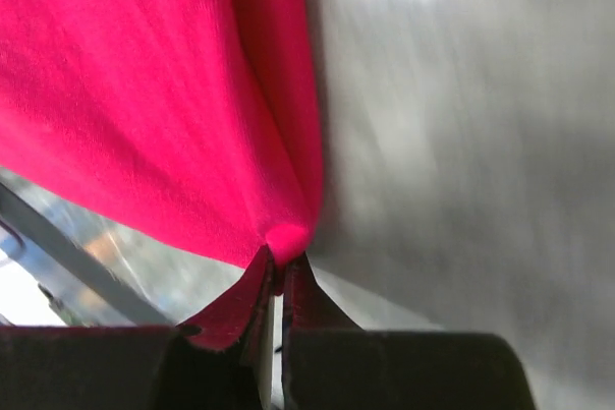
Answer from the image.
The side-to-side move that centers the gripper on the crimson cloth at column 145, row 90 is 5 cm left.
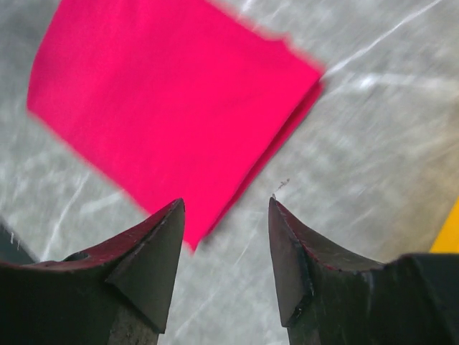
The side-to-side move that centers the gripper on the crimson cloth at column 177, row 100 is 6 cm left.
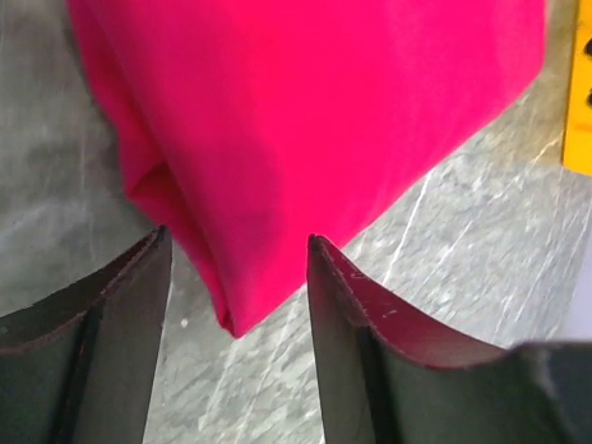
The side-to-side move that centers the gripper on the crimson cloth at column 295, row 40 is 2 cm right.
